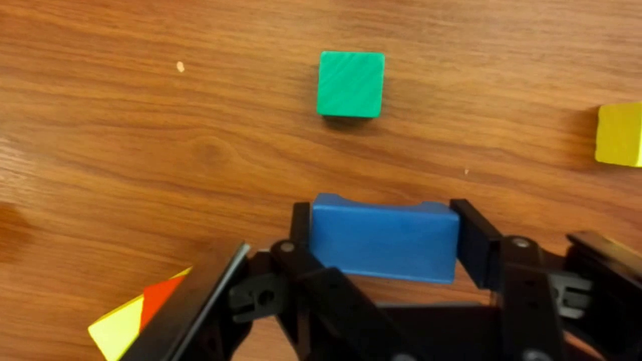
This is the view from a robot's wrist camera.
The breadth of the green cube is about 3.2 centimeters.
